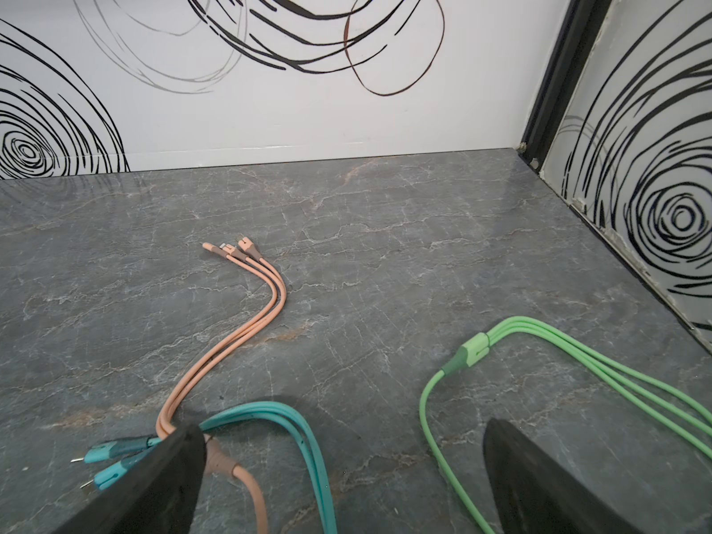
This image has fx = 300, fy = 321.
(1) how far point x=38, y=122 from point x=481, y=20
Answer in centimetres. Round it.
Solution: Somewhere around 62cm.
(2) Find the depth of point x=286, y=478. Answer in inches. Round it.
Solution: About 6in.
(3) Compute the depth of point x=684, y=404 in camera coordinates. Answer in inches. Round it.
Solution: Somewhere near 7in.
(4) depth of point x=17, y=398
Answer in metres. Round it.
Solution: Its depth is about 0.19m.
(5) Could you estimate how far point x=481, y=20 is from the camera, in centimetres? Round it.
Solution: Around 36cm.
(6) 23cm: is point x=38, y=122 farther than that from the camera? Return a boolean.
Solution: true
